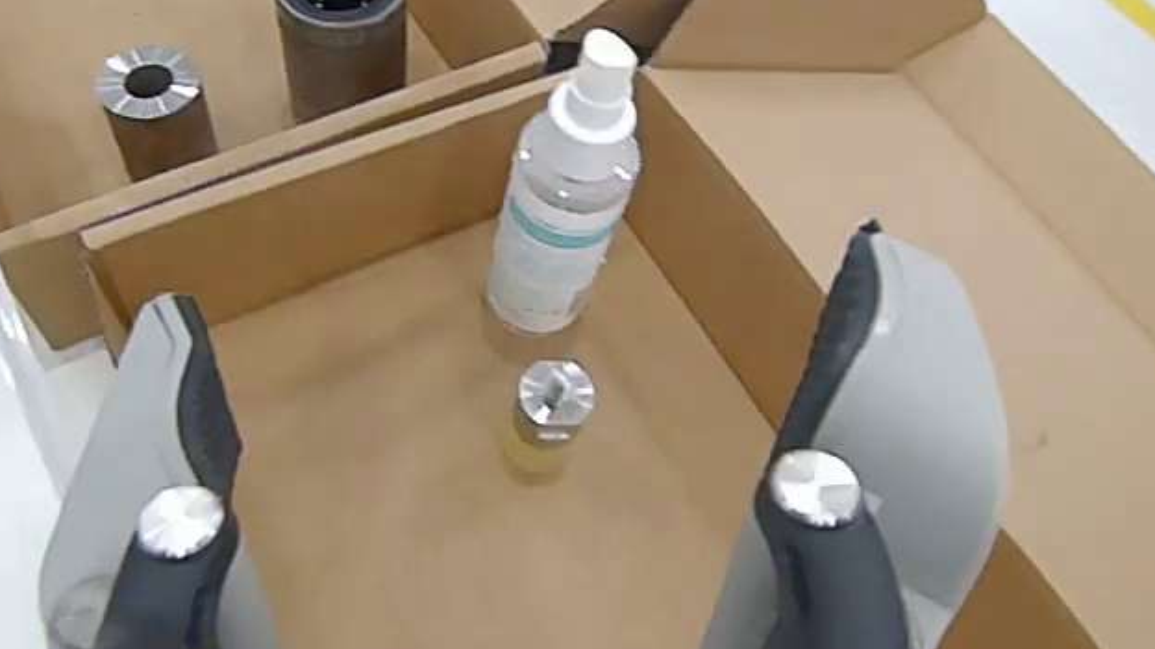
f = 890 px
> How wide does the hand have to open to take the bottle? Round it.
4 cm
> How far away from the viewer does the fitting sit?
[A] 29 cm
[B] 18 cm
A
